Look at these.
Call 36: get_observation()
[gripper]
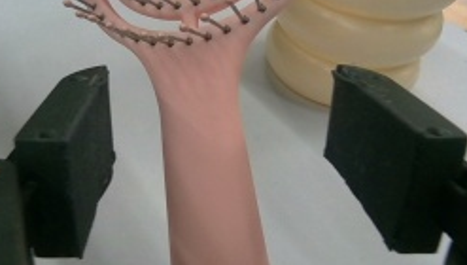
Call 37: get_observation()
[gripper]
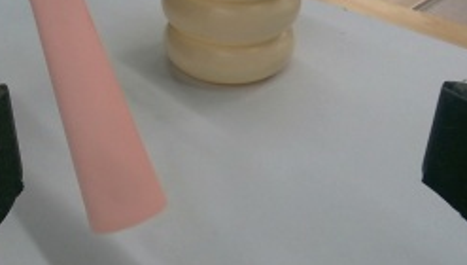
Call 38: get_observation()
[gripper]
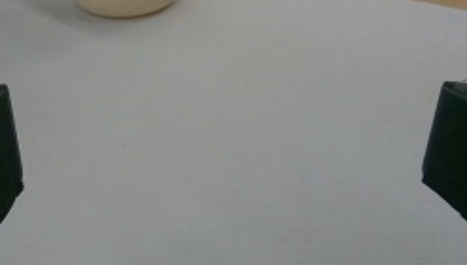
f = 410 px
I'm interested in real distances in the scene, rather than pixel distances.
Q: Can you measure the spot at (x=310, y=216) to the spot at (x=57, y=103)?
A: 6.5 inches.
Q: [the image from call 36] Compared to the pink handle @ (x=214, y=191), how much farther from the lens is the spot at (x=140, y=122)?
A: 5.9 inches.
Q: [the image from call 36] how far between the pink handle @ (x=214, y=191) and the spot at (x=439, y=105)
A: 9.8 inches.
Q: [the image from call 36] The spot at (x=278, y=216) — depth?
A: 8.2 inches.
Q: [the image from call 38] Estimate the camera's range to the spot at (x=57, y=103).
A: 9.8 inches.
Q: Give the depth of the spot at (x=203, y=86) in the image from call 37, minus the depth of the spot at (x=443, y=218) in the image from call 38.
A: 4.3 inches.
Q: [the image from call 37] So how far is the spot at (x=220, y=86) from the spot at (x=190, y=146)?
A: 2.7 inches.
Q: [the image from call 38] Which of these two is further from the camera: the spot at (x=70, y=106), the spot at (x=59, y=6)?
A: The spot at (x=59, y=6).
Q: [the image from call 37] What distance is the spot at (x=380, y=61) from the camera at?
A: 13.6 inches.
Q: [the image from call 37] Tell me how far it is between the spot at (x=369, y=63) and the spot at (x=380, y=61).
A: 0.4 inches.
